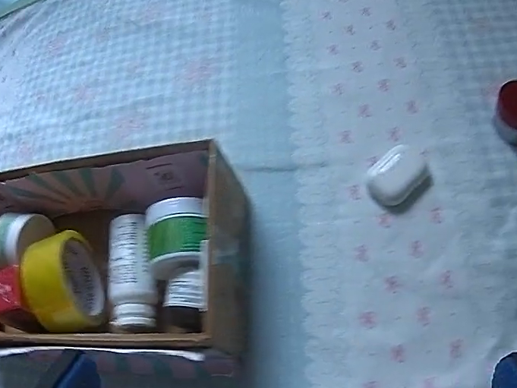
Q: How wide is the white earbud case from the gripper's point of view (millimeters)?
A: 61
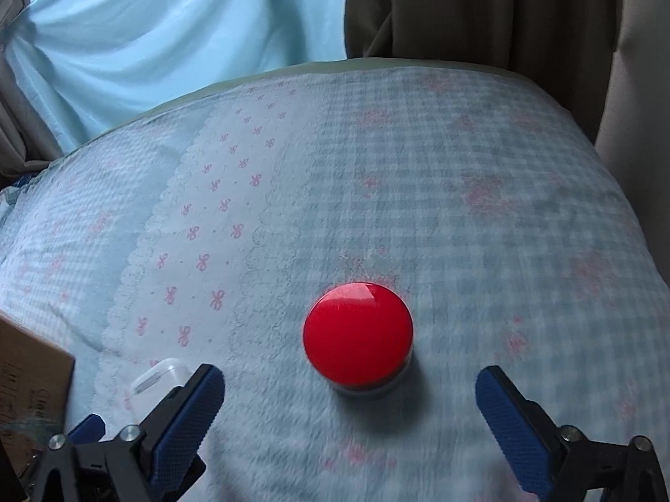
Q: How wide is the round red lid from the gripper's point of view (millimeters)?
A: 53
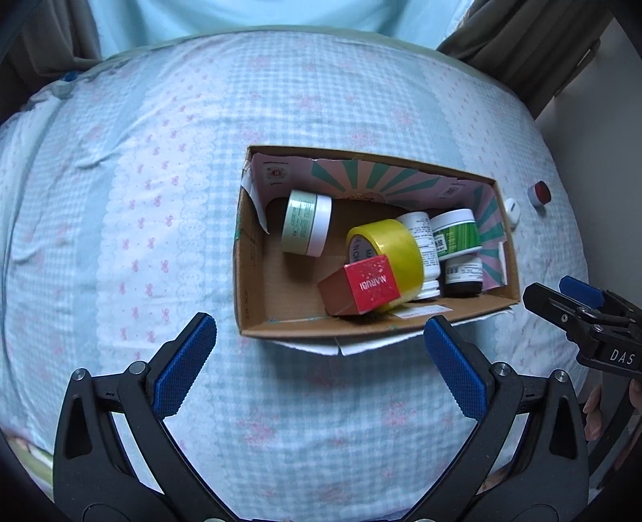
Q: How wide is the pale green jar located at <307, 223> from the gripper's point of view (millimeters)?
A: 43
